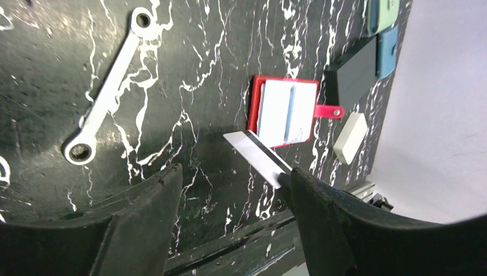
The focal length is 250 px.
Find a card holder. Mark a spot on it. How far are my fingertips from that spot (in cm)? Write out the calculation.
Where the fingertips would meet: pixel (235, 170), depth ≈ 14.9 cm
Card holder: pixel (387, 37), depth ≈ 55.2 cm
Ahead = object depth - fingertip depth = 55.2 - 14.9 = 40.3 cm
Right of the fingertips ≈ 33.7 cm
Down from the fingertips ≈ -25.0 cm
Total distance = √(ahead² + right² + down²) = √(40.3² + 33.7² + (-25.0)²) = 58.2 cm
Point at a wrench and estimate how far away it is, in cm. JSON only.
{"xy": [80, 149], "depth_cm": 20.1}
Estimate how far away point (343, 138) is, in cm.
53.2
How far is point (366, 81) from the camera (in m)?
0.508
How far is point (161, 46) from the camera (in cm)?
22.8
